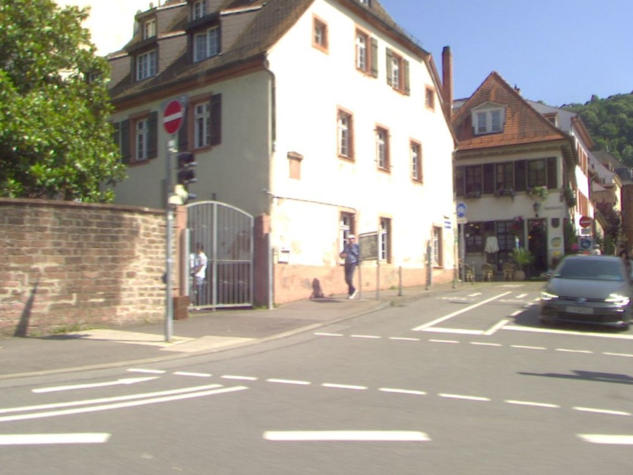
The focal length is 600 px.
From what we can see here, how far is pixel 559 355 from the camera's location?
377 inches

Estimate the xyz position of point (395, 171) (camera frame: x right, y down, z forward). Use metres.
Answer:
(2.89, -2.33, 22.12)

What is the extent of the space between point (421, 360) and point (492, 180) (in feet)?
80.7

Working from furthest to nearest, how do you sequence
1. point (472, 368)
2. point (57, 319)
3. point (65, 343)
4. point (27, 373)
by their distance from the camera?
point (57, 319) > point (65, 343) > point (472, 368) > point (27, 373)

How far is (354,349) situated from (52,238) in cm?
620

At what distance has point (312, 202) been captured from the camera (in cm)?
1784

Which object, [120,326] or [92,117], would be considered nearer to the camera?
[120,326]

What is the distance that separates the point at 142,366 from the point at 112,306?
14.2ft

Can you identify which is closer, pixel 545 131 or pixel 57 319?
pixel 57 319

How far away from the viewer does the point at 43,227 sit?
449 inches

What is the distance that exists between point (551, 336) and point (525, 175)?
21.0 metres

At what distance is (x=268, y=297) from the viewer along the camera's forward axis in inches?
627

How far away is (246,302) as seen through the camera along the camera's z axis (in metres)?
16.5

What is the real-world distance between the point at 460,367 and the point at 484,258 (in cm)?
2426

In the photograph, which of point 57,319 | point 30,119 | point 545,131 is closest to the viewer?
point 57,319

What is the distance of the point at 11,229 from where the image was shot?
36.5ft

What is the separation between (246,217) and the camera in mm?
16896

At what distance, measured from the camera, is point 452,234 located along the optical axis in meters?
26.2

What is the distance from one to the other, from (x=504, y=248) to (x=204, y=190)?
18.9 meters

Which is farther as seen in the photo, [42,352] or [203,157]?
[203,157]

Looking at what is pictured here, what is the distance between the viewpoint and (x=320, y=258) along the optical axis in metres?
18.0

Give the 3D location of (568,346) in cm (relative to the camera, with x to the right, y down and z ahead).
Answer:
(440, 183, 1046)

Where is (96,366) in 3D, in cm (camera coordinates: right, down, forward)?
(-301, 171, 818)
